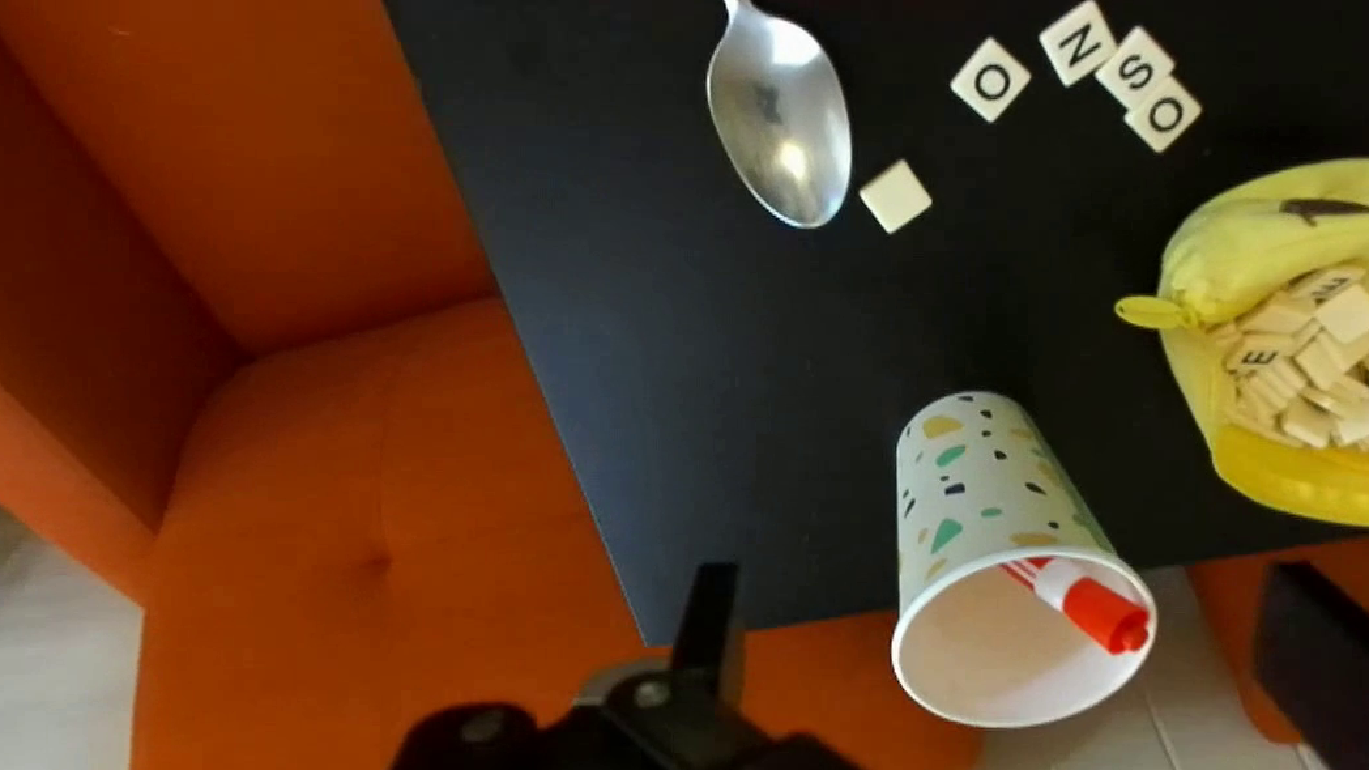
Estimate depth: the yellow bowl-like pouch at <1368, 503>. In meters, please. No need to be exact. 0.38 meters.
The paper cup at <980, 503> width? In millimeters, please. 79 millimeters.
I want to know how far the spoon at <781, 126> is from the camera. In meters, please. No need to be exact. 0.30 meters.
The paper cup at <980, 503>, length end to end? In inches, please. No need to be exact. 5 inches.
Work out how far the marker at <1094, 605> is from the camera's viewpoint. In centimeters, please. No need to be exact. 31 centimeters.
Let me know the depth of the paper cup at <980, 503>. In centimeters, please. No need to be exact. 31 centimeters.
